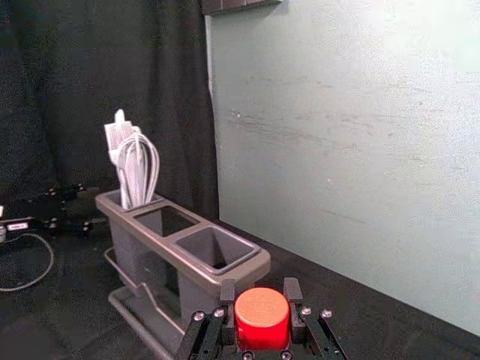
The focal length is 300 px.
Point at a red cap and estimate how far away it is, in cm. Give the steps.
Location: (262, 312)
Edges: (234, 319), (290, 319)
Size in pixels = 290 - 234 = 56 px
True size ~ 2.6 cm
Depth = focal length * true size / size in pixels = 300 * 2.6 / 56 = 13.9 cm
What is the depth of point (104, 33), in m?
0.786
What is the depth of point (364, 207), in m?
0.728
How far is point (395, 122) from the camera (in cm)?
63.1
